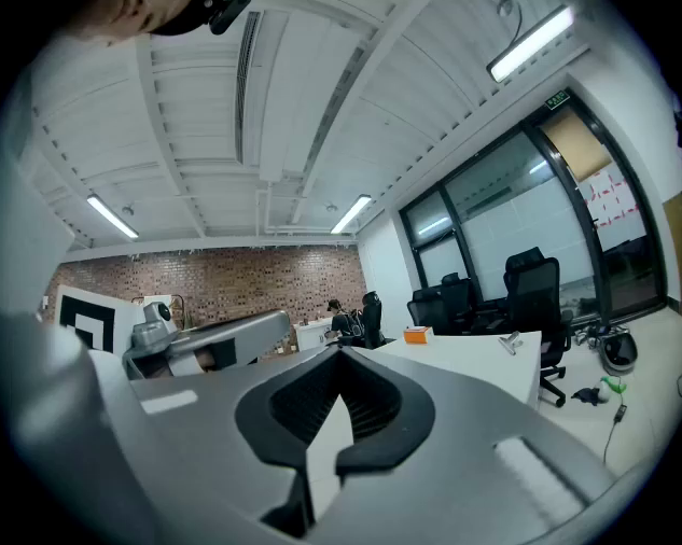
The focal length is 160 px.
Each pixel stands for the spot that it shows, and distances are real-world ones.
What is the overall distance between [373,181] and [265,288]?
2.645 m

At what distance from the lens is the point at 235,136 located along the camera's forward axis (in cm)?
100.2

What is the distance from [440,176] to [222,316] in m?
4.229

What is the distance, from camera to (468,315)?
1.698 metres

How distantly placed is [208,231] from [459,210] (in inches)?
172.45

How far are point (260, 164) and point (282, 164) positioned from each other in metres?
0.229

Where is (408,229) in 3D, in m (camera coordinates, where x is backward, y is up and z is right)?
(-2.865, 0.801, 1.286)

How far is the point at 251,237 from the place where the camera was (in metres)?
2.771

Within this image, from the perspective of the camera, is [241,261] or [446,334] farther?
[241,261]

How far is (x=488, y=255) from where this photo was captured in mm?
1724

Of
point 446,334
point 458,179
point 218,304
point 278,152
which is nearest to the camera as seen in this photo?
point 278,152

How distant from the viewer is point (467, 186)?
1.821 m

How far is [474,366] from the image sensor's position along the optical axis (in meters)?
0.411

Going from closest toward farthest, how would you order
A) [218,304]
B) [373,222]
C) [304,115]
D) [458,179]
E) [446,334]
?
[304,115] → [446,334] → [458,179] → [218,304] → [373,222]

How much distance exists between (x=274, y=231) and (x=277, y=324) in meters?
3.018

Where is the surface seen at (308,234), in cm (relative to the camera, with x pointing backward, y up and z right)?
(-339.4, 82.3, -69.9)

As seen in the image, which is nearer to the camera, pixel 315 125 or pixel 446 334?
pixel 315 125

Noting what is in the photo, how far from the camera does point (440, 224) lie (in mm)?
2325

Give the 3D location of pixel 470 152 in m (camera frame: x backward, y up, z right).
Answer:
(-1.519, 1.629, 1.774)

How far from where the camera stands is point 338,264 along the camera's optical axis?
3.601 m

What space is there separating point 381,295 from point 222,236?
331.2cm

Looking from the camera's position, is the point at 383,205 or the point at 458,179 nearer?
the point at 458,179

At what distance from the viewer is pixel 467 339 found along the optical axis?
63.9cm
